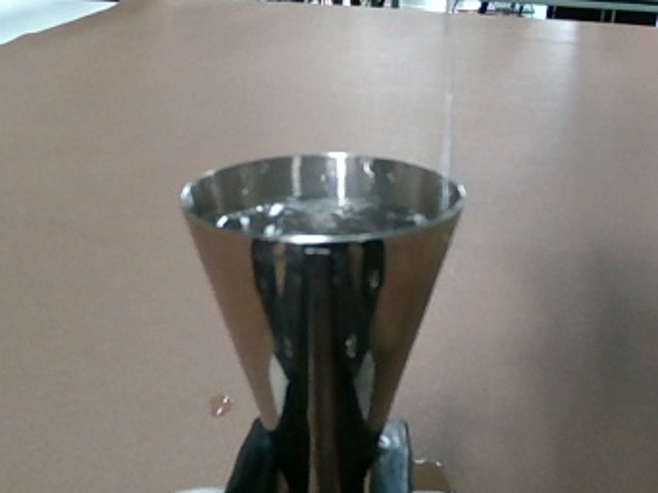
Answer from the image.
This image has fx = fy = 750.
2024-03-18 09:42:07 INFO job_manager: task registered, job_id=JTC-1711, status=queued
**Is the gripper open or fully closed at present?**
The gripper is partly closed, with its fingers around an object.

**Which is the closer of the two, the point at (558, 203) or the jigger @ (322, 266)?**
The jigger @ (322, 266).

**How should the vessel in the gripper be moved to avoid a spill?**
Slowly, keeping it upright.

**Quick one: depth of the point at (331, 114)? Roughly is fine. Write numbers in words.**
Sixty-two centimetres.

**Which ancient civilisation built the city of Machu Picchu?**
Machu Picchu was built by the Inca civilisation.

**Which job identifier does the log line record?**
JTC-1711

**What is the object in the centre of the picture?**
It is a shiny, cone-shaped metal cup.

